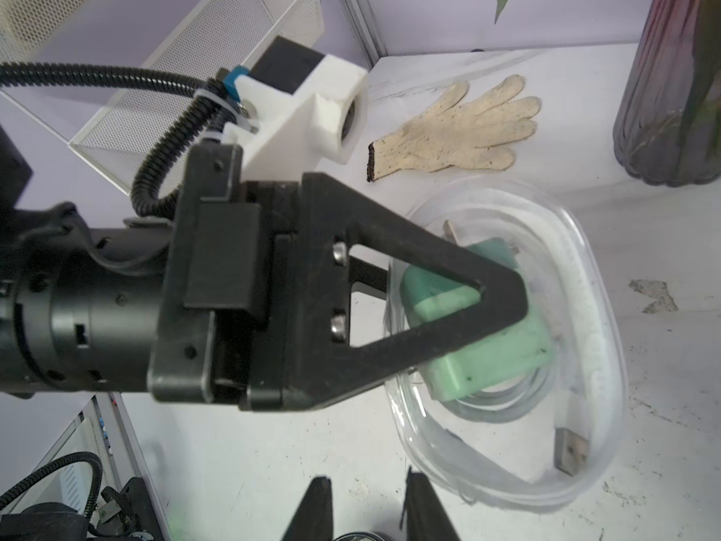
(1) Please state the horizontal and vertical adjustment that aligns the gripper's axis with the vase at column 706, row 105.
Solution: Right 0.244 metres, then up 0.094 metres
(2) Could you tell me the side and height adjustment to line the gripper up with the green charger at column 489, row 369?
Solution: Right 0.041 metres, then up 0.016 metres
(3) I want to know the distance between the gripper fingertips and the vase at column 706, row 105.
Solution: 0.339 metres
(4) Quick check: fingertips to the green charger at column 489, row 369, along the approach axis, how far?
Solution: 0.031 metres
